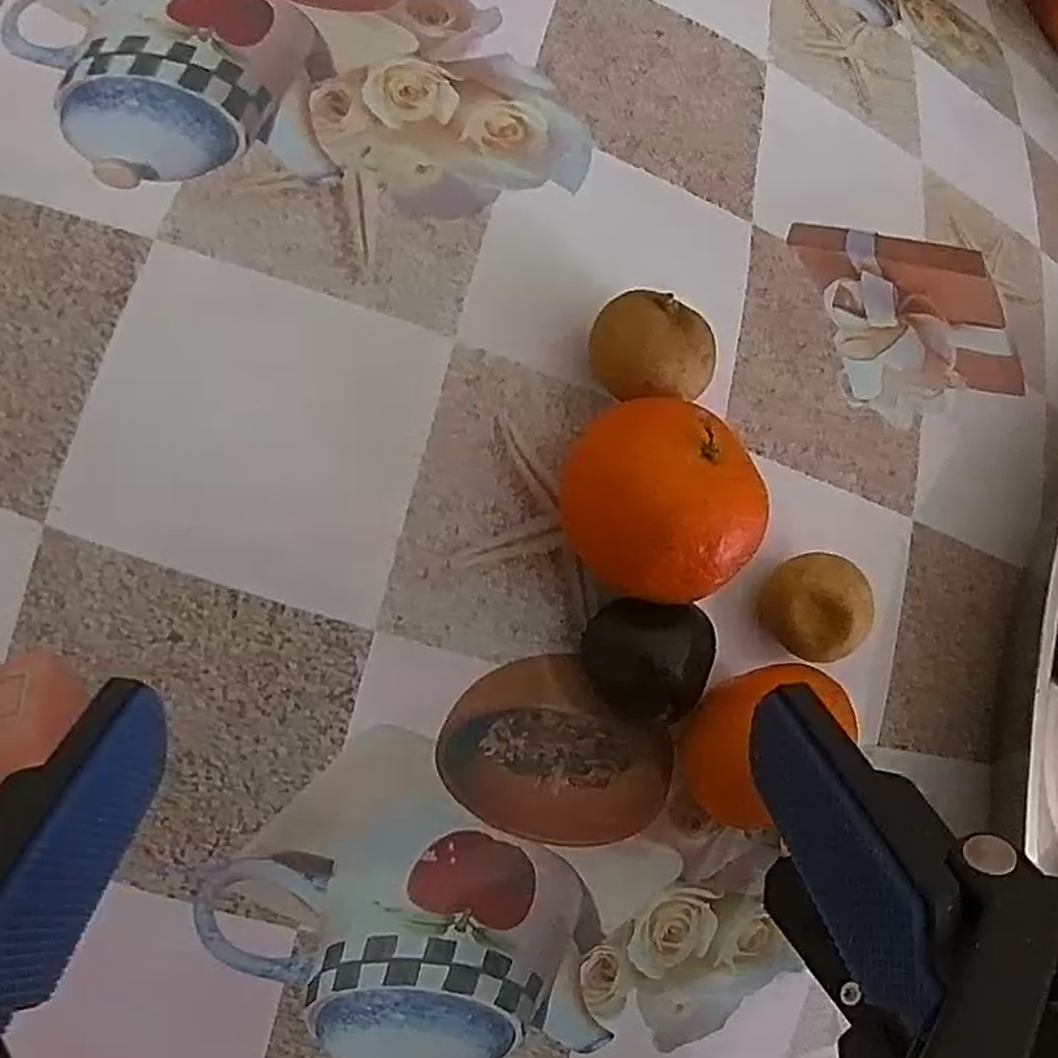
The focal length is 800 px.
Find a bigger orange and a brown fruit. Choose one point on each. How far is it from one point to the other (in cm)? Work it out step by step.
Bigger orange: at (667, 506), depth ≈ 13.6 cm
Brown fruit: at (651, 347), depth ≈ 15.3 cm
Offset in the image plane ≈ 3.0 cm
Depth offset = 15.3 - 13.6 = 1.7 cm
Straight-line distance = √(offset in the image plane² + depth offset²) = √(3.0² + 1.7²) = 3.4 cm
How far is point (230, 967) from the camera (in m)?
0.128
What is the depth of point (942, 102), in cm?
23.3
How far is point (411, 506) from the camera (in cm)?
15.7
